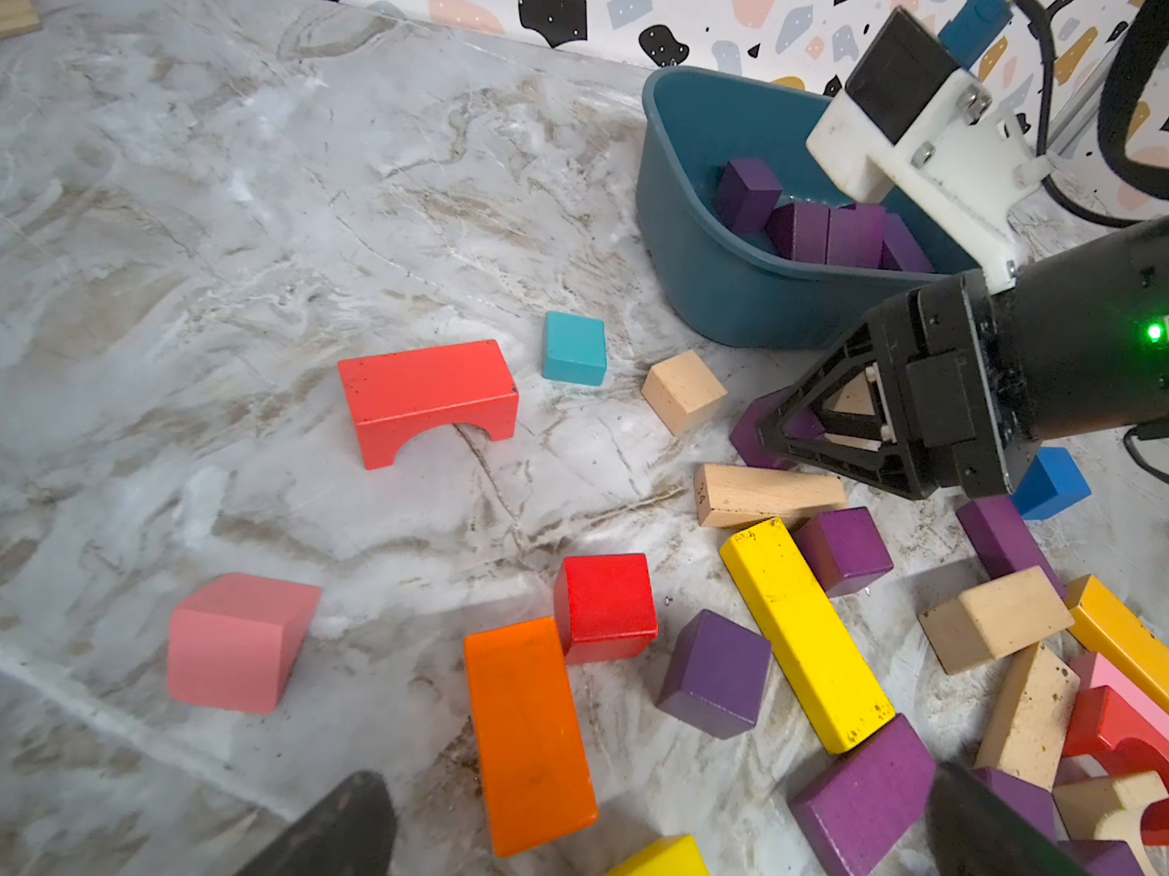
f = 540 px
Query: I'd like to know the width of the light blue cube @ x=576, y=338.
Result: 2.7 centimetres
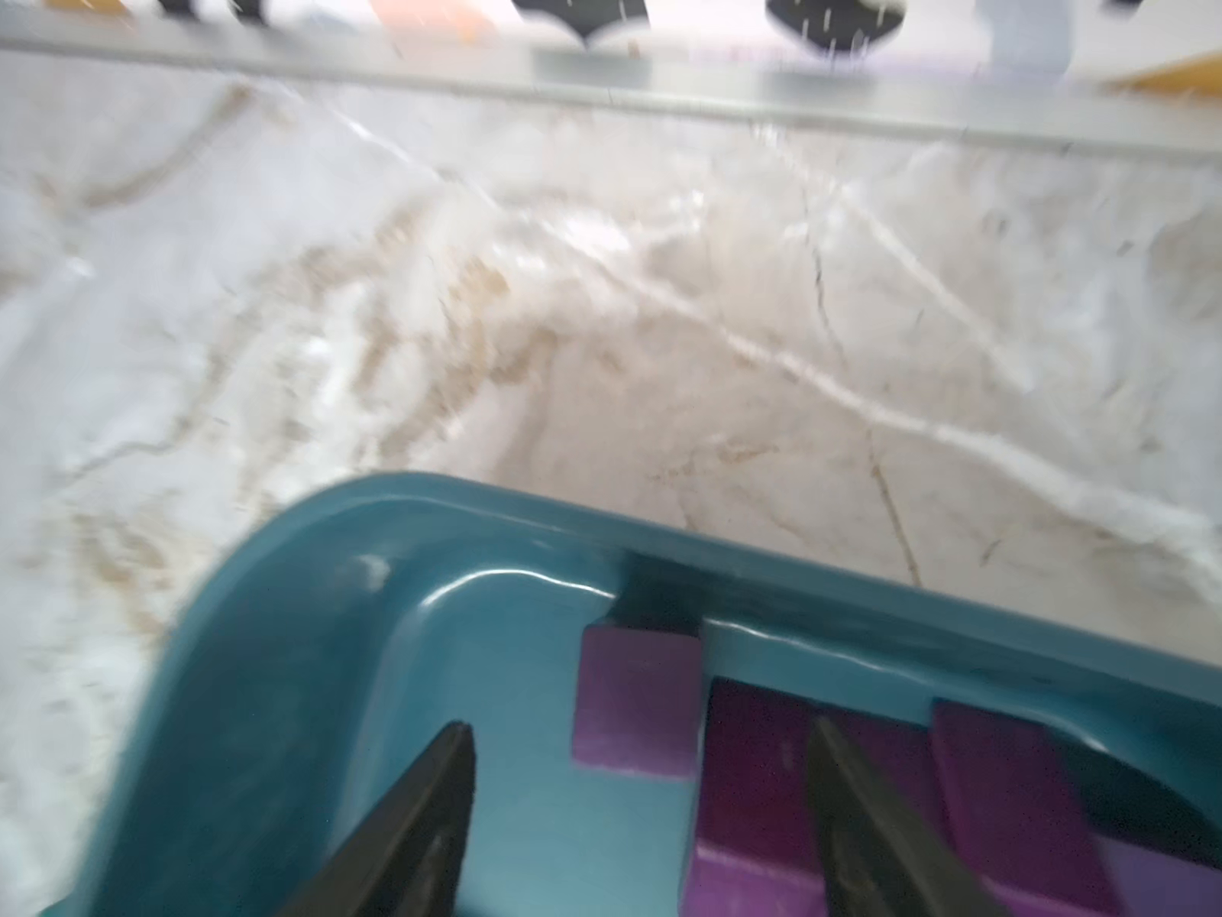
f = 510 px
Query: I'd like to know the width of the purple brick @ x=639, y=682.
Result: 3.0 centimetres
